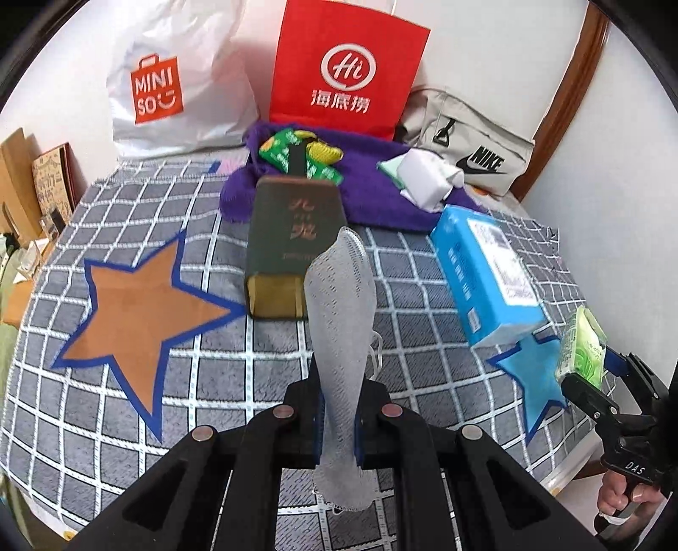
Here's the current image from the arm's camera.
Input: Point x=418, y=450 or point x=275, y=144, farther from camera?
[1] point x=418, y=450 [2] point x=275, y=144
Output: 2
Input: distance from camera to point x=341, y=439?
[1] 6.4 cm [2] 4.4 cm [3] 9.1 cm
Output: 3
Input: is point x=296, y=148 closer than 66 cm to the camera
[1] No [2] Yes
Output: 2
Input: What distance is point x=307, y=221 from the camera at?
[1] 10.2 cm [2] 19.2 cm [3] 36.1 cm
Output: 2
